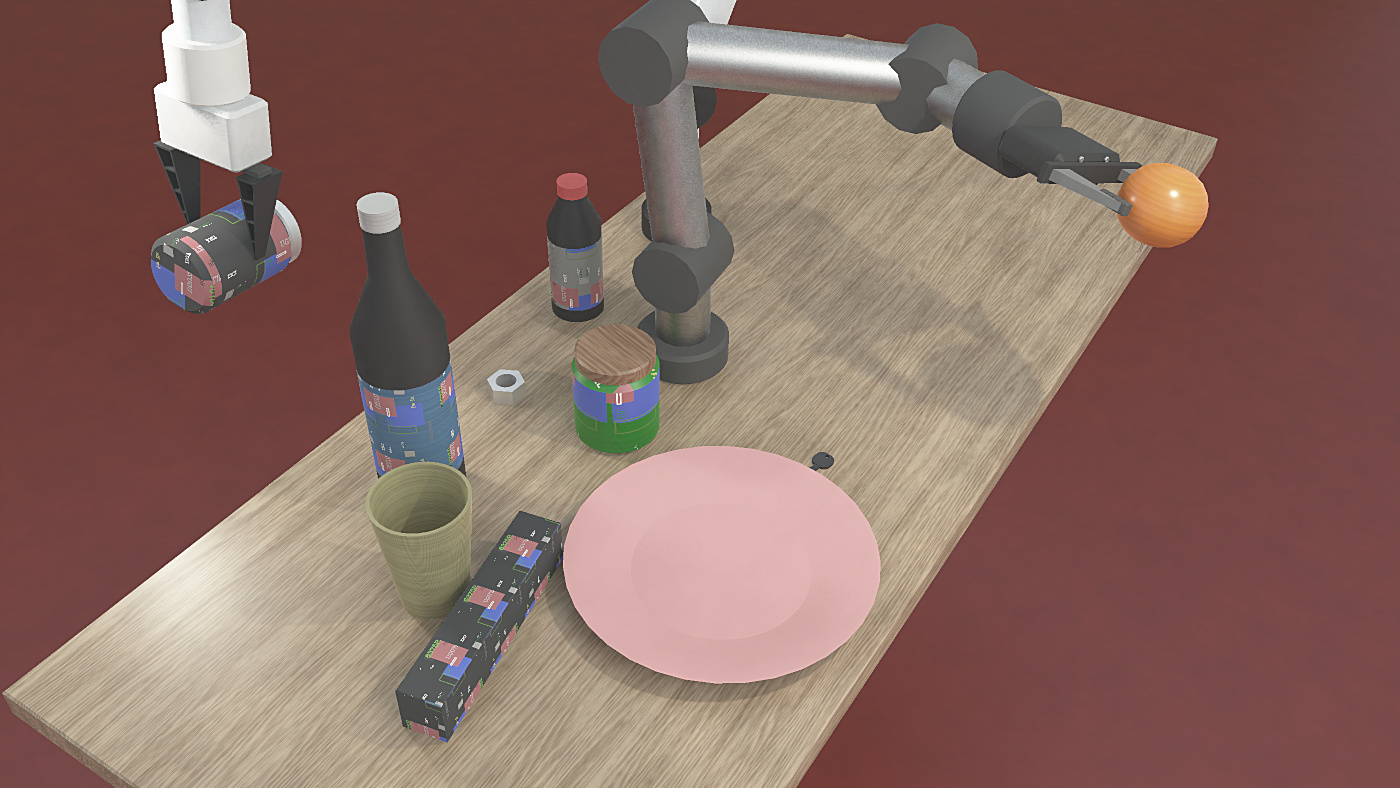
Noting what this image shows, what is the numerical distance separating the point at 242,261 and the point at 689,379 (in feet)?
1.434

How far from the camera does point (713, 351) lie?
4.146 feet

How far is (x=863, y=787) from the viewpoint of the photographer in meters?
1.665

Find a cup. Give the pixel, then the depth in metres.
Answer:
[426, 556], 0.986 metres

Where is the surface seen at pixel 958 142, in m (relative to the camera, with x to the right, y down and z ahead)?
(0.219, -0.213, 1.093)

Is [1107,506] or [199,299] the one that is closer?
[199,299]

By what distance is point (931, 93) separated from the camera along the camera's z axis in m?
1.109

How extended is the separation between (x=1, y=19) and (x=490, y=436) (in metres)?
2.826

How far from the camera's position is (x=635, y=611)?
104.7 cm

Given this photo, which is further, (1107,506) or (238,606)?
(1107,506)

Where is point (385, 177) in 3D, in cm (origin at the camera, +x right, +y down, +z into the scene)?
(-67.5, -46.5, 277.2)

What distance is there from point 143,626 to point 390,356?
0.298m

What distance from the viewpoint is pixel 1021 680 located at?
1.799m

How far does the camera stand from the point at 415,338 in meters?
1.010

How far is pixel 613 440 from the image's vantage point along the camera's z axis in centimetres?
118.1

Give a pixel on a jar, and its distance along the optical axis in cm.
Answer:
(220, 257), 119.3 cm

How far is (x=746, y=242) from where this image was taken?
1469 millimetres

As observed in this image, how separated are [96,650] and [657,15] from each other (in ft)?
2.235

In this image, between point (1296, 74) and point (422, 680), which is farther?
point (1296, 74)
